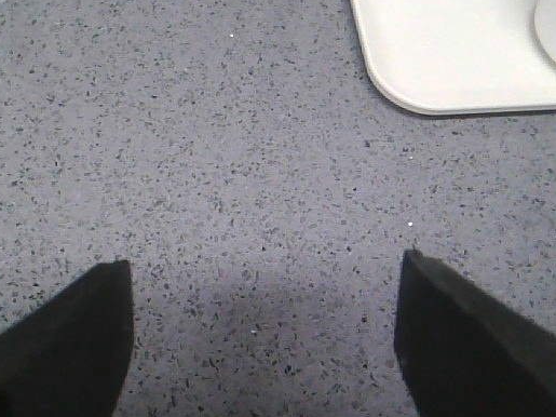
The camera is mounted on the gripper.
**Question:** is the surface at <102, 174> behind the surface at <551, 119> depth-wise
**Answer:** No

**Question:** What's the distance between the surface at <497, 165> and the surface at <85, 98>? Give it in centimeters. Number only.
**Answer:** 21.7

**Question:** Estimate depth: the surface at <12, 135>. Give it in centimeters. Number only.
**Answer:** 25.4

**Question:** what is distance of the surface at <85, 98> to the camera
Give it in centimeters. Number only.
**Answer:** 26.7

**Question:** Can you tell how far the surface at <96, 120> is from the camera? Give it in centimeters. Number only.
**Answer:** 26.3

